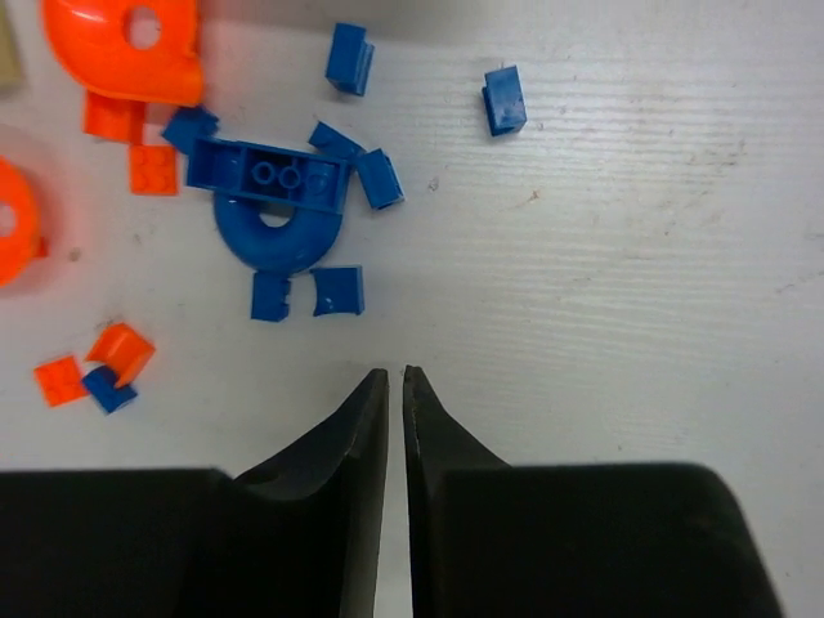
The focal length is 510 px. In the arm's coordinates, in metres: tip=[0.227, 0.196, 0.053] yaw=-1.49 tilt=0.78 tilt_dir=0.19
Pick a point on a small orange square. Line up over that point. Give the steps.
Small orange square: pixel (58, 379)
Spot straight below the gripper: (408, 359)
Error right in the image ≈ -0.131 m
Error up in the image ≈ -0.008 m
Image right, in the arm's axes = (cos(yaw), sin(yaw)) = (cos(-1.49), sin(-1.49)) = (0.081, -0.997)
Image up, in the arm's axes = (-sin(yaw), cos(yaw)) = (0.997, 0.081)
Move = error right × image right + error up × image up = -0.131 × (0.081, -0.997) + (-0.008) × (0.997, 0.081) = (-0.019, 0.130) m
New position = tip + move = (0.227, 0.196) + (-0.019, 0.130) = (0.208, 0.326) m
Length of the move = √((-0.019)² + 0.130²) = 0.131 m
Lined up before the move (within 0.02 m)? 0.131 ≥ 0.02, so no
